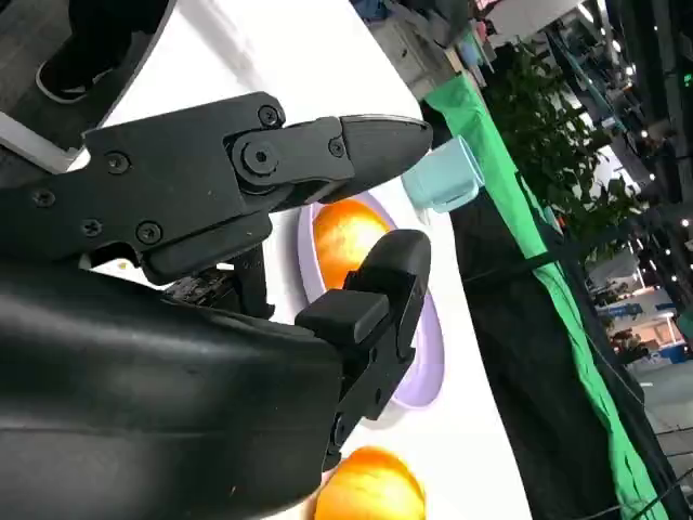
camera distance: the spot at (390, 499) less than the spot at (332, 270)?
Yes
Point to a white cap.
I can't spot any white cap.
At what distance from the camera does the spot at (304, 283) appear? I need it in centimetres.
27 centimeters from the camera.
